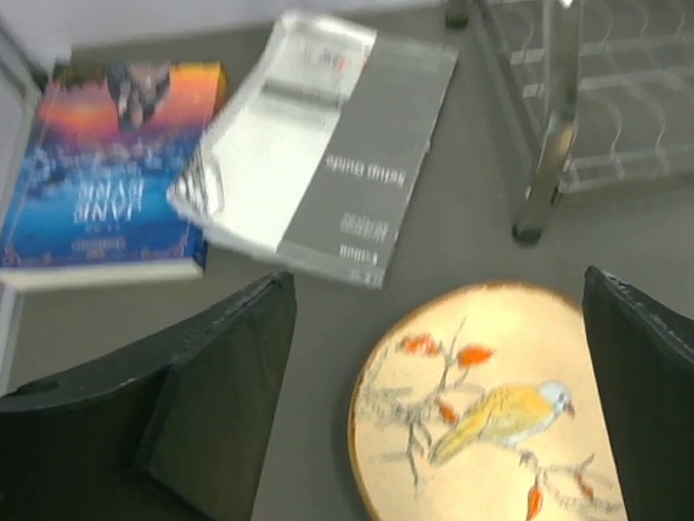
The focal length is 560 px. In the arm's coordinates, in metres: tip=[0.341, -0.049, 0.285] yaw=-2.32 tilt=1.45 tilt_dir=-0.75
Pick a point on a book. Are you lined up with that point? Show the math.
Book: pixel (103, 174)
Spot straight below the gripper: (436, 457)
Gap right in the picture: about -0.275 m
Gap up in the picture: about 0.208 m
Picture right, in the arm's axes = (cos(yaw), sin(yaw)) = (cos(-2.32), sin(-2.32)) = (-0.681, -0.732)
Picture up, in the arm's axes = (-sin(yaw), cos(yaw)) = (0.732, -0.681)
Move = gap right * picture right + gap up * picture up = -0.275 * (-0.681, -0.732) + 0.208 * (0.732, -0.681) = (0.340, 0.060) m
Target = tip + move = (0.341, -0.049) + (0.340, 0.060) = (0.681, 0.011) m
Distance to move = sqrt(0.340^2 + 0.060^2) = 0.345 m
Lined up (within 0.02 m)? 0.345 >= 0.02, so no
